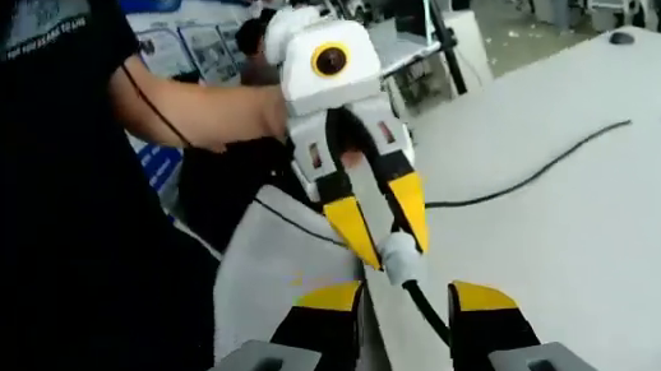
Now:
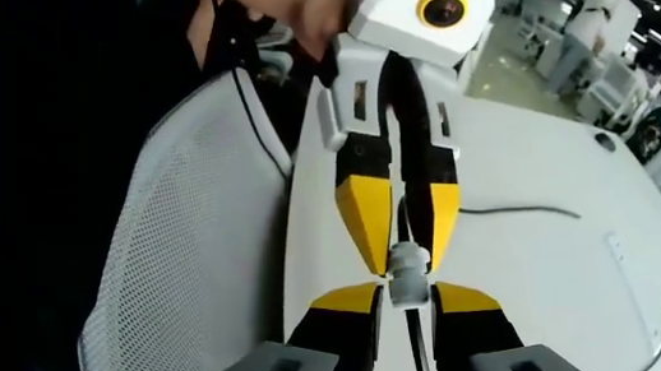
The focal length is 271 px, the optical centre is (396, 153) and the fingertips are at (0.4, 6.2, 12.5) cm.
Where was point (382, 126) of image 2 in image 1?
[336, 163]
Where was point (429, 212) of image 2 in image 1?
[397, 204]
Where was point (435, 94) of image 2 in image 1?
[373, 119]
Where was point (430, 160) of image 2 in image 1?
[382, 167]
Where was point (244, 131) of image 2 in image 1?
[289, 230]
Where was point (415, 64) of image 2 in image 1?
[348, 107]
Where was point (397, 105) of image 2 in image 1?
[354, 142]
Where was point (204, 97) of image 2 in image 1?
[243, 221]
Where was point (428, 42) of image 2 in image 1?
[338, 88]
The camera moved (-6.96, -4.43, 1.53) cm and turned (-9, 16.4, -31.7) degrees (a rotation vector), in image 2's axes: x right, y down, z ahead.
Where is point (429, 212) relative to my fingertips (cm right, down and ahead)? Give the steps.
Same point in image 1: (397, 204)
Lens distortion: small
With the camera's turn undone = (397, 204) rotated by (9, -16.4, 31.7) degrees = (305, 135)
Disparity in x = 305 − 429 = -124 px
Pixels from centre = 305 − 396 = -91 px
Depth = (focal length × move right − pixels from centre × move ahead) ÷ disparity = (271 × (-6.96) − (-91) × 1.53) ÷ (-124) = (-1886.16 − (-139.23)) ÷ (-124) = -1746.93 ÷ (-124) = 14.1 cm
Right of the camera = (x − centre x) × depth ÷ focal length = (429 − 396) × 14.1 ÷ 271 = 1.7 cm
Down from the camera = (y − centre y) × depth ÷ focal length = (212 − 153) × 14.1 ÷ 271 = 3.1 cm
From the fingertips = (right, down, depth) − fingertips = (1.7, 3.1, 14.1) − (0.4, 6.2, 12.5) = (1.3, -3.1, 1.6) cm
Between the fingers? no
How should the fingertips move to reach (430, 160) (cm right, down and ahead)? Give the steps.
Same point in image 1: (382, 167)
Lens distortion: small
With the camera's turn undone = (382, 167) rotated by (9, -16.4, 31.7) degrees = (311, 94)
Disparity in x = 311 − 430 = -119 px
Pixels from centre = 311 − 396 = -85 px
Depth = (focal length × move right − pixels from centre × move ahead) ÷ disparity = (271 × (-6.96) − (-85) × 1.53) ÷ (-119) = (-1886.16 − (-130.05)) ÷ (-119) = -1756.11 ÷ (-119) = 14.8 cm
Right of the camera = (x − centre x) × depth ÷ focal length = (430 − 396) × 14.8 ÷ 271 = 1.9 cm
Down from the camera = (y − centre y) × depth ÷ focal length = (160 − 153) × 14.8 ÷ 271 = 0.4 cm
From the fingertips = (right, down, depth) − fingertips = (1.9, 0.4, 14.8) − (0.4, 6.2, 12.5) = (1.5, -5.8, 2.3) cm
Between the fingers? no
